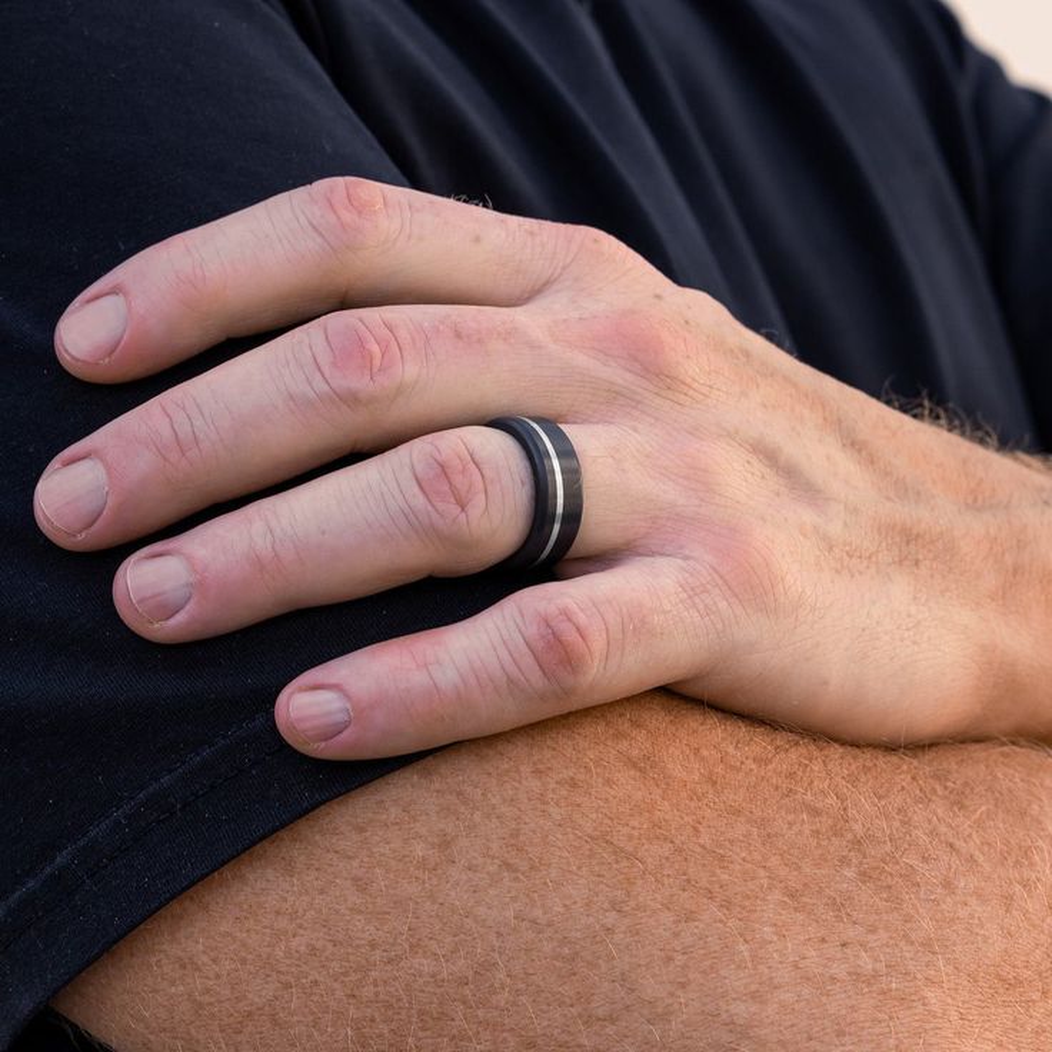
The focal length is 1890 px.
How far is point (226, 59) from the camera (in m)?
0.303
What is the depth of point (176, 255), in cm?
27.8
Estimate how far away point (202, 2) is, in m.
0.308
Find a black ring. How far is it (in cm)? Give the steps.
Pixel: (546, 490)
Edges: (542, 418), (551, 565)
Apparent span = √((551 − 542)² + (565 − 418)²) = 147 px
Actual span ≈ 2.2 cm
Distance = focal length × actual span ÷ apparent span = 1890 × 2.2 ÷ 147 = 28.3 cm
